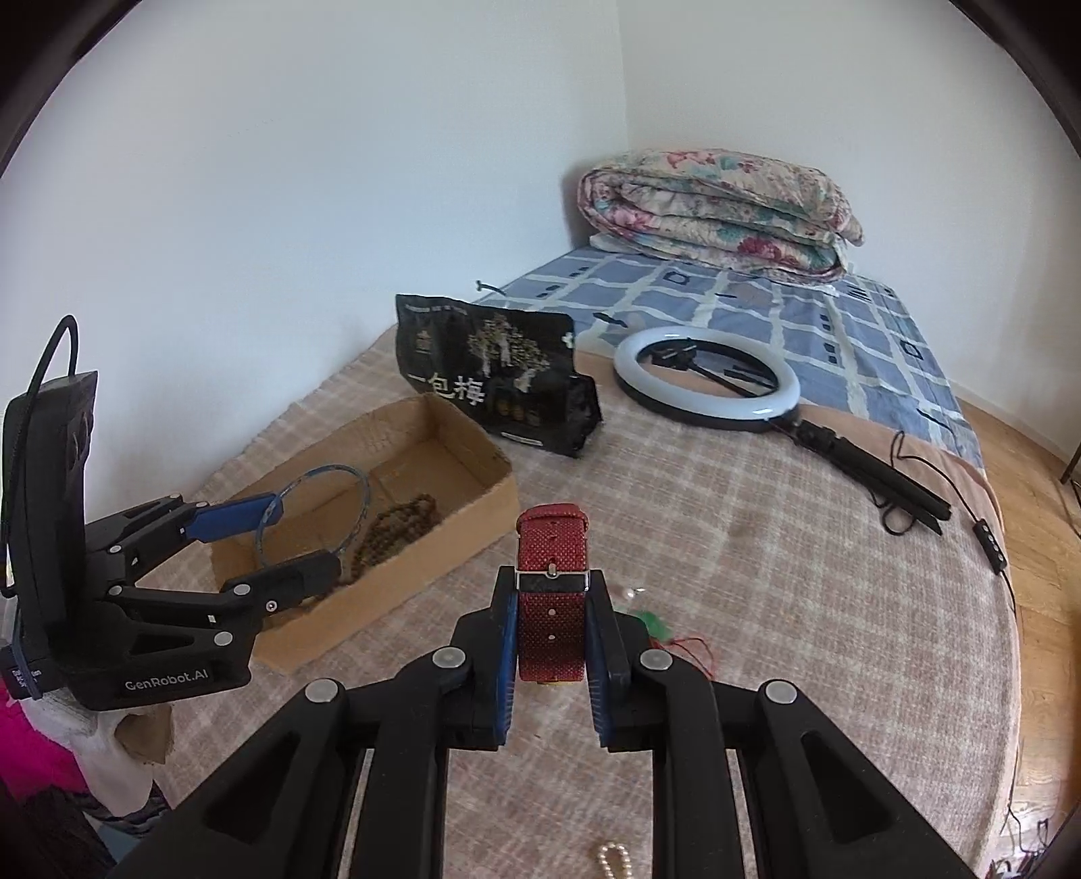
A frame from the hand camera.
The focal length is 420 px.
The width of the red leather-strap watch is 0.7 inches.
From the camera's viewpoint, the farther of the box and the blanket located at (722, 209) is the blanket.
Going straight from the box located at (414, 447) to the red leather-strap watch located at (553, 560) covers 13.9 inches.
